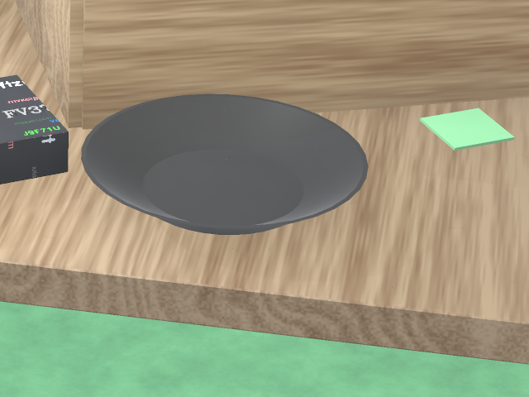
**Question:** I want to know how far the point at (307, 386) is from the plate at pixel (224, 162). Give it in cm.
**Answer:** 149 cm

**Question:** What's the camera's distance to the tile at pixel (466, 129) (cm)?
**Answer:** 140 cm

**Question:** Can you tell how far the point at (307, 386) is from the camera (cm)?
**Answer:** 280 cm

